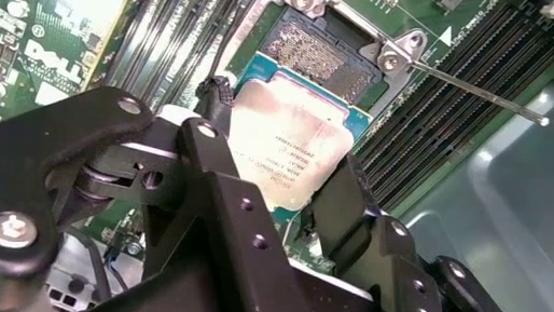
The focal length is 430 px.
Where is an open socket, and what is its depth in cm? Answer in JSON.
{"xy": [323, 51], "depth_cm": 18.4}
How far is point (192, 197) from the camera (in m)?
0.096
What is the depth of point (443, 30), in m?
0.179
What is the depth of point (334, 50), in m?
0.183
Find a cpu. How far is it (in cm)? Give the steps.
Position in the image: (284, 141)
Edge pixels: (232, 105), (332, 172)
Apparent size = √((332 − 232)² + (172 − 105)²) = 120 px
True size ≈ 4.4 cm
Distance = focal length × true size ÷ apparent size = 430 × 4.4 ÷ 120 = 15.8 cm
